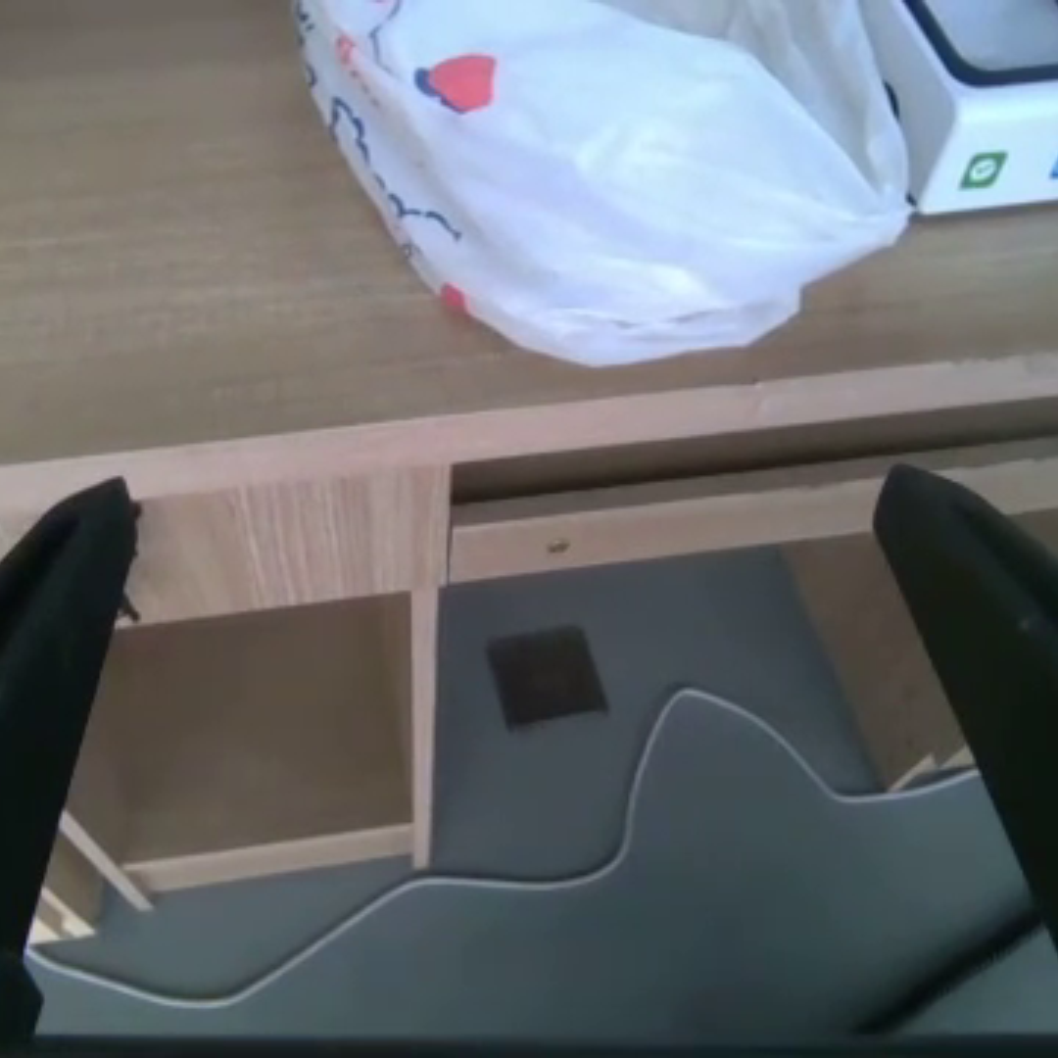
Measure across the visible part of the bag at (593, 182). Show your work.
Real span ≈ 22.2 cm
Endpoints: (362, 182), (906, 182)
Span in the image = 906 - 362 = 544 px
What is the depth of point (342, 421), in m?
0.36
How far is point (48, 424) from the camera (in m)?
0.36
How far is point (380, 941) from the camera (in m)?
0.92
